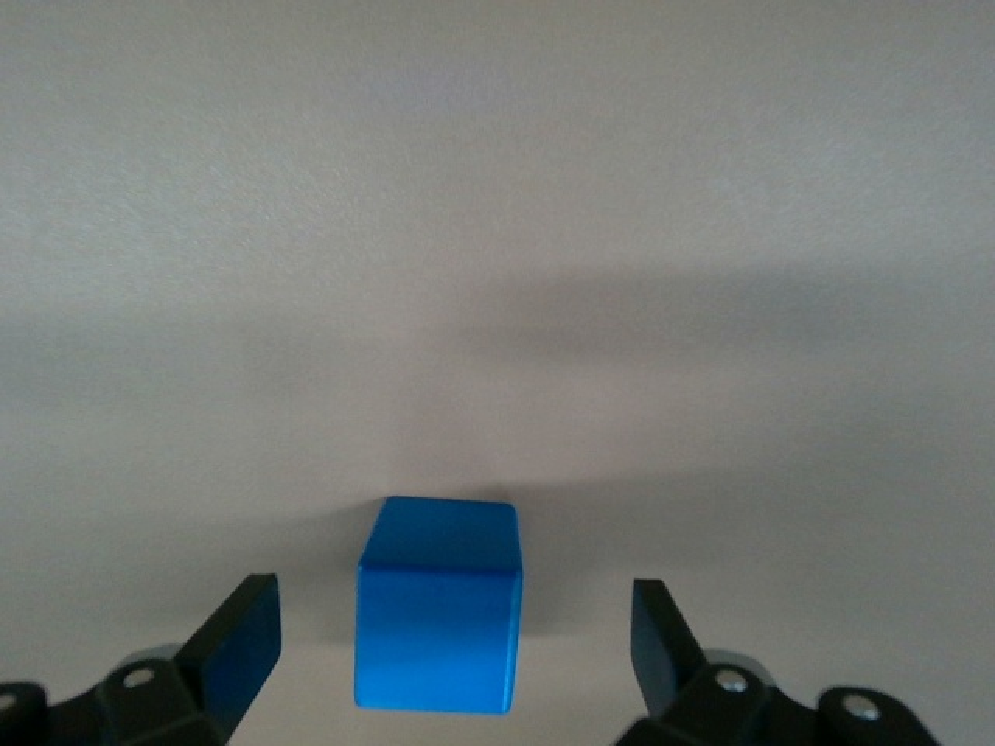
how much the gripper must go left-right, up-down and front-back for touching the blue block? Answer in metres.
left: 0.007 m / up: 0.002 m / forward: 0.012 m
